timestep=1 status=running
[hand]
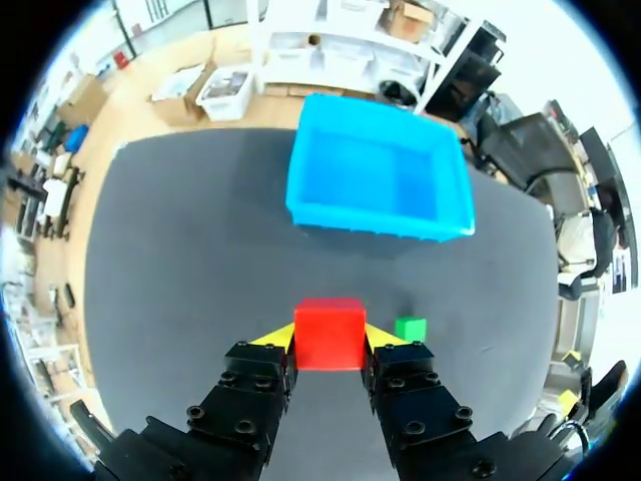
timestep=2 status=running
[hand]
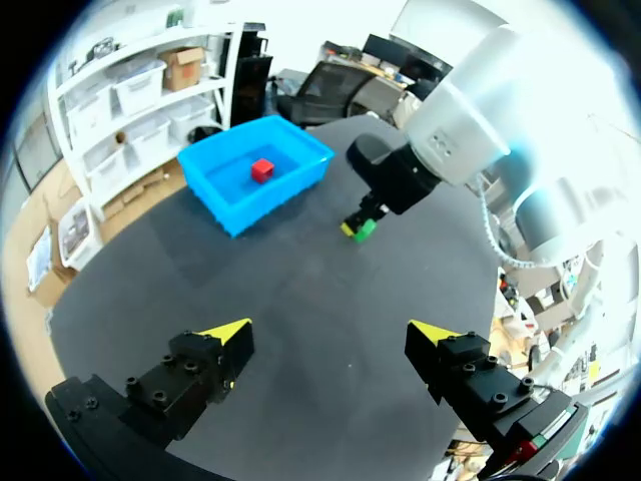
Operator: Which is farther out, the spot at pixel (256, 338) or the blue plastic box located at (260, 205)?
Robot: the blue plastic box located at (260, 205)
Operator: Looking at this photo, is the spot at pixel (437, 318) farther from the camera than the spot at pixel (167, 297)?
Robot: yes
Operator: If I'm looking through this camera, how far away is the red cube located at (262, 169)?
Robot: approximately 34.0 cm
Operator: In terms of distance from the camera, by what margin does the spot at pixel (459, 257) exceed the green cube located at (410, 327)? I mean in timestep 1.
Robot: approximately 6.1 cm
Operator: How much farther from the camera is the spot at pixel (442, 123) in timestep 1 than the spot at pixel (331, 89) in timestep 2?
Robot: 26.8 cm
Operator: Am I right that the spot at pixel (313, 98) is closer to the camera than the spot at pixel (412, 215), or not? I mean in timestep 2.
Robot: no
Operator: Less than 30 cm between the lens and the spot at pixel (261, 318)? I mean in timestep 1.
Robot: yes
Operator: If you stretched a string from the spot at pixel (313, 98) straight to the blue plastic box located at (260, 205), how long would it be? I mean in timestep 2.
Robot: approximately 114.3 cm
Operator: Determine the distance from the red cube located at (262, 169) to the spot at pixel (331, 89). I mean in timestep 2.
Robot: approximately 109.1 cm
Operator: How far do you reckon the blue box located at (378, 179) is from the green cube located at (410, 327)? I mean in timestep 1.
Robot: approximately 20.5 cm
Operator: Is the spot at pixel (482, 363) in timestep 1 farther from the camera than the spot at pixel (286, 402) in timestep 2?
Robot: yes
